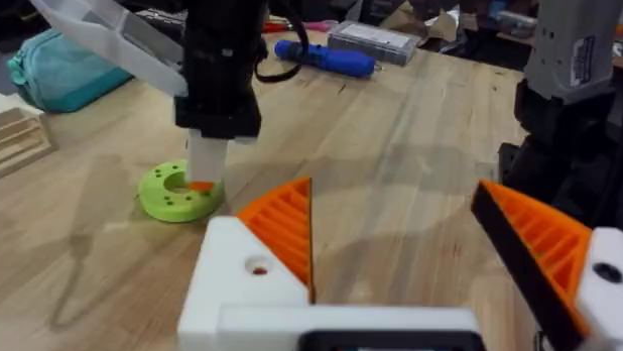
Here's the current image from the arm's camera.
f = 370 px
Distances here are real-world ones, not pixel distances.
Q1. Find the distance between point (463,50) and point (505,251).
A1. roughly 148.3 cm

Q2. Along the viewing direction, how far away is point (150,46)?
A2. roughly 28.8 cm

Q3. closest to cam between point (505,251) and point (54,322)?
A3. point (505,251)

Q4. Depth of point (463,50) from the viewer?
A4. roughly 146.0 cm

